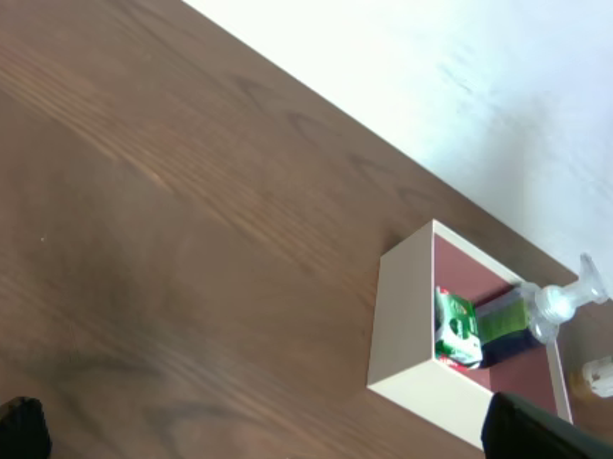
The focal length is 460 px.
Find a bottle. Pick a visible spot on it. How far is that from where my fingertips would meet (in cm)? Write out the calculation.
Where the fingertips would meet: pixel (249, 418), depth ≈ 9.5 cm
Bottle: pixel (521, 318), depth ≈ 51.8 cm
Ahead = object depth − fingertip depth = 51.8 − 9.5 = 42.3 cm
Right of the fingertips ≈ 30.3 cm
Down from the fingertips ≈ 3.7 cm
Total distance = √(ahead² + right² + down²) = √(42.3² + 30.3² + 3.7²) = 52.2 cm
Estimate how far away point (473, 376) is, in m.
0.565
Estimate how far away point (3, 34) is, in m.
0.475
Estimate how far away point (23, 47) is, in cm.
48.0
